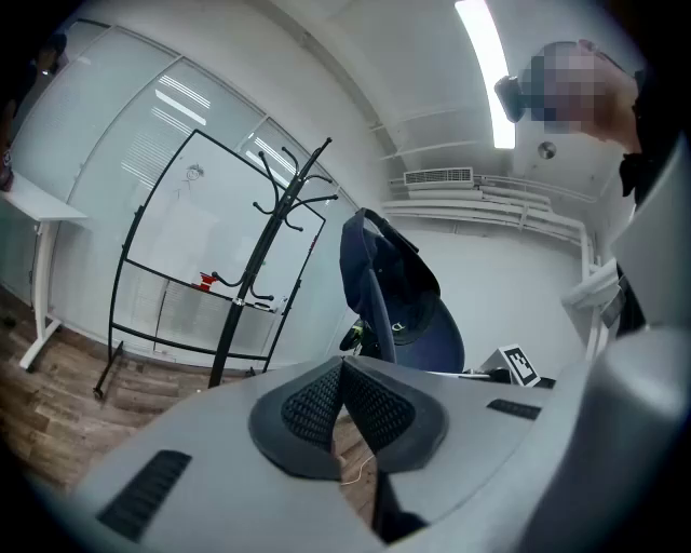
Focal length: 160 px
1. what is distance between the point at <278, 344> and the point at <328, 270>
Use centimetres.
102.2
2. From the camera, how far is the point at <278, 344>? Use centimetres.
163.0
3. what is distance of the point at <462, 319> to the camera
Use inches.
64.0
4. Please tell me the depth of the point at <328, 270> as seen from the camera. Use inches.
76.7
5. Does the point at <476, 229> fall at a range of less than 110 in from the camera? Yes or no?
Yes.
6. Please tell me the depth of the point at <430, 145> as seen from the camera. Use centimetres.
162.9
